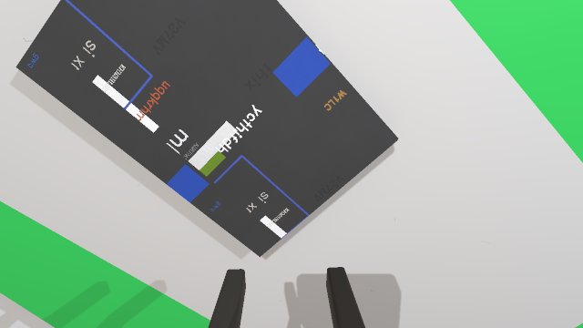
the book distance to camera: 17.3 centimetres
the book L/R of the fingertips: Left
the point at (496,64) depth estimate: 18.3 centimetres
left/right shift for the point at (373,25): Right by 5.2 centimetres
Up/down to aim the jaws at the book (camera frame): Up
Gripper-view vertical move to the point at (56,66): Up
the point at (496,64) in-plane fingertip correction: Right by 13.1 centimetres / up by 7.2 centimetres
L/R offset from the jaws to the point at (56,66): Left by 12.5 centimetres
